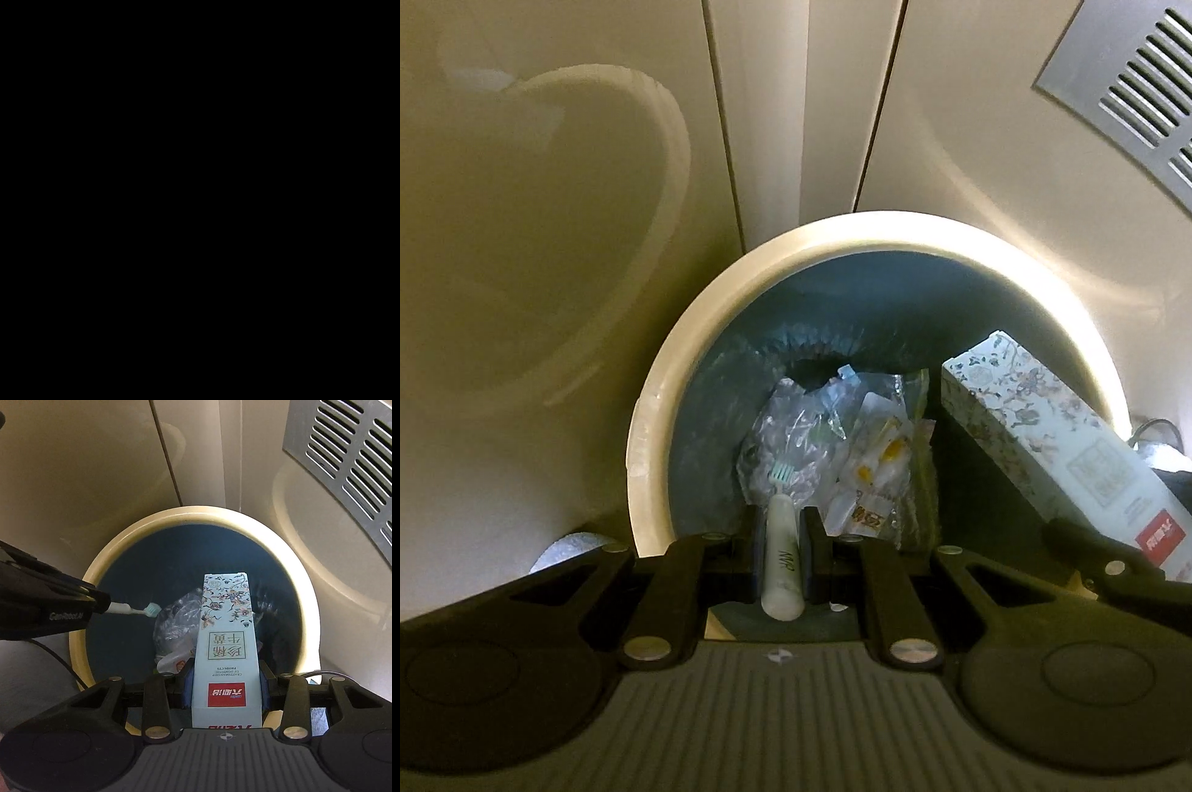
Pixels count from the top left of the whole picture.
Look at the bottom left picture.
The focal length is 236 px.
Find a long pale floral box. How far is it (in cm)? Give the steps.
Location: (226, 638)
Edge pixels: (196, 651), (256, 651)
Size in the image = 256 - 196 = 60 px
Physical size ≈ 3.5 cm
Depth = focal length × physical size / size in the image = 236 × 3.5 / 60 = 13.8 cm
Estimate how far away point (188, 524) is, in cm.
23.4
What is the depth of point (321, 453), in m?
0.123
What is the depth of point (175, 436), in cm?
19.0
